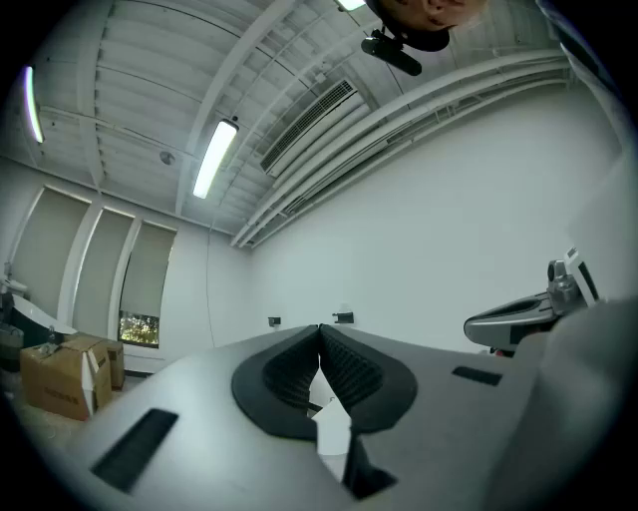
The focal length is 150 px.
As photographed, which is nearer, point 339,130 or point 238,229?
point 339,130

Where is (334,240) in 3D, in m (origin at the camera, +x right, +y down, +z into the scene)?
(0.182, -0.148, 1.632)

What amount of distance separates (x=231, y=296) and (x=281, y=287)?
1231 mm

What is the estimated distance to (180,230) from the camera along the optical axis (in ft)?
7.21

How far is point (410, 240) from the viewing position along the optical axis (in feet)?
3.56

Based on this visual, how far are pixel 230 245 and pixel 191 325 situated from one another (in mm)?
1678

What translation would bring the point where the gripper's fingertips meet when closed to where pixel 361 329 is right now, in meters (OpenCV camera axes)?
(0.364, 0.600, 1.068)

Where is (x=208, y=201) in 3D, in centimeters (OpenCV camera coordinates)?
(-184.5, -89.0, 214.6)

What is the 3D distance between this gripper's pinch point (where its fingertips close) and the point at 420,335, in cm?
116.4

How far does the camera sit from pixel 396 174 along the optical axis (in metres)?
1.29

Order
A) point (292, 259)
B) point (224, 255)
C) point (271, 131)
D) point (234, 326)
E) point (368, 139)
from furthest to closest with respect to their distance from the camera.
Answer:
point (224, 255)
point (234, 326)
point (292, 259)
point (271, 131)
point (368, 139)

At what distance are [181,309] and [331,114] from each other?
10.713ft

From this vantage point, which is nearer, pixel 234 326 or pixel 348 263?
pixel 348 263

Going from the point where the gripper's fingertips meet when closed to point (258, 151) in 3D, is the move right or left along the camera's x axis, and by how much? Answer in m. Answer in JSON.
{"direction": "left", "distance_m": 0.727}

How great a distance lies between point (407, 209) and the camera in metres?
1.15

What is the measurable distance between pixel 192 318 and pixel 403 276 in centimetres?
297.0

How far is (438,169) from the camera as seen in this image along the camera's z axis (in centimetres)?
100.2

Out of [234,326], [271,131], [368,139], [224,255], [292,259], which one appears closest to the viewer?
[368,139]

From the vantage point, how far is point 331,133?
4.011ft

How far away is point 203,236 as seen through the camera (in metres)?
2.52

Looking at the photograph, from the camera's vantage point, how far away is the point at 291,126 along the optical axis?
1216 mm

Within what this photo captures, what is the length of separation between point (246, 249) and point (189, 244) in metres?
1.16

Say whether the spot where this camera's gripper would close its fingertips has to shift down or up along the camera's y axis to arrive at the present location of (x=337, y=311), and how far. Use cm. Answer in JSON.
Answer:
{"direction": "down", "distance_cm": 47.3}

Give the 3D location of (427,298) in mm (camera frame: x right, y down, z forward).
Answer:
(771, 321, 900)

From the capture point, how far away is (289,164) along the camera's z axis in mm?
1586

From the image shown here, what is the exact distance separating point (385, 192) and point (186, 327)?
10.868 feet
